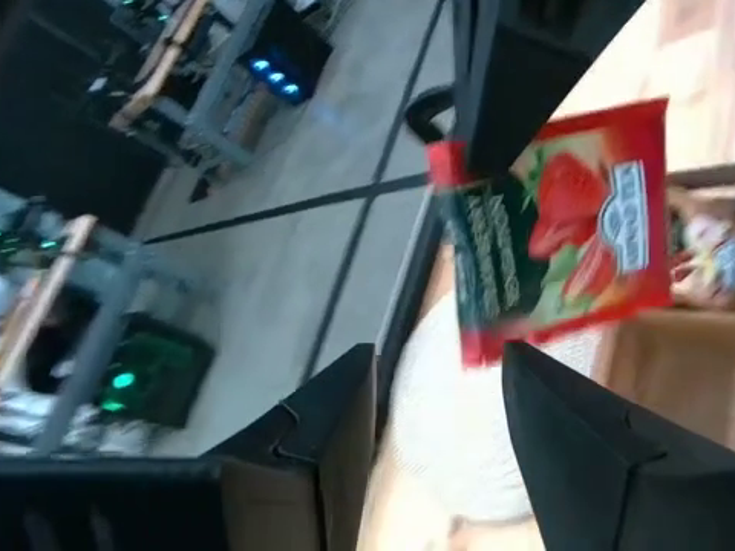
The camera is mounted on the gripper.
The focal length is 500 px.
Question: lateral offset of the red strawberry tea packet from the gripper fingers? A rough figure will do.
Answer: right by 34mm

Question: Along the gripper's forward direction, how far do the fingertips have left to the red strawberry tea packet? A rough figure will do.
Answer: 38mm

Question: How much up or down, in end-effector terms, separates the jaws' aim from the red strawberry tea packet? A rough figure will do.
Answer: up by 23mm

